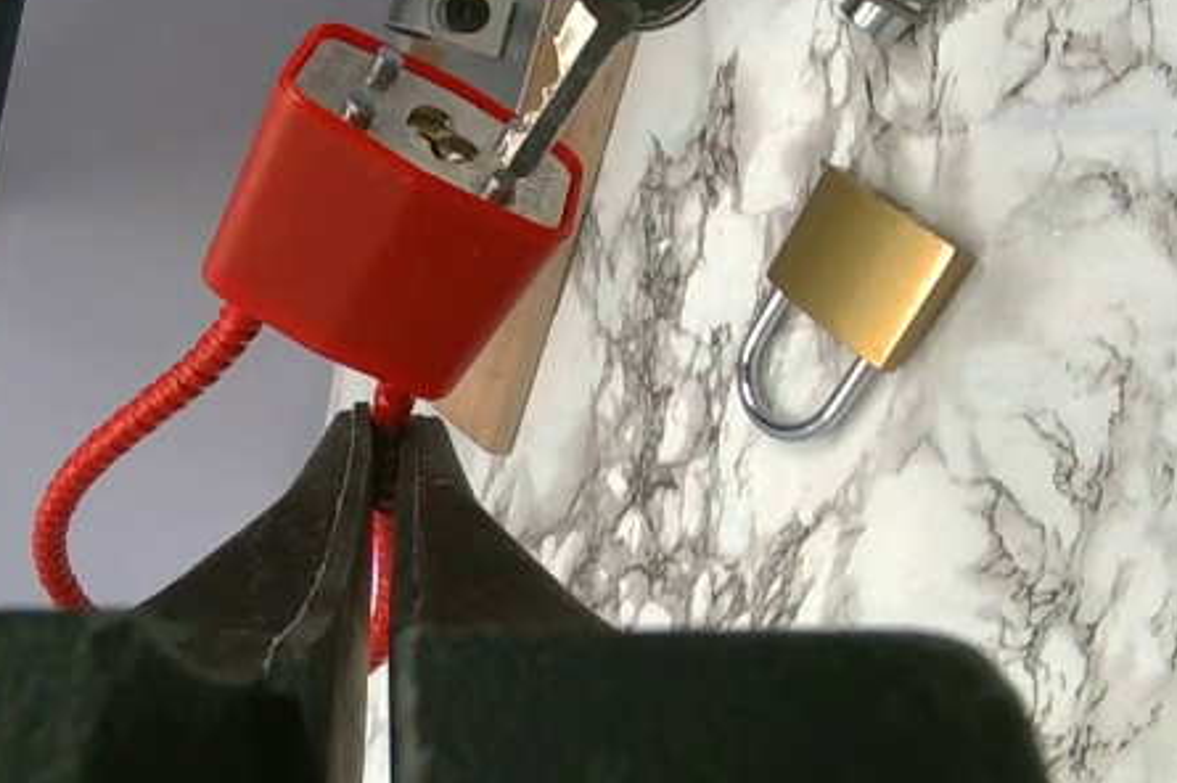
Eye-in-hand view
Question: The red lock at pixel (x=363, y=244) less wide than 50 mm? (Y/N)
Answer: Y.

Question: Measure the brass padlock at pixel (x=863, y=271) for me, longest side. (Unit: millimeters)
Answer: 100 mm.

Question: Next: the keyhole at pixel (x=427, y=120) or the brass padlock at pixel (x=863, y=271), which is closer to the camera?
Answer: The keyhole.

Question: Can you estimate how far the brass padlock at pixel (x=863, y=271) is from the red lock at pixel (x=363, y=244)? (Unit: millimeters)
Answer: 308 mm.

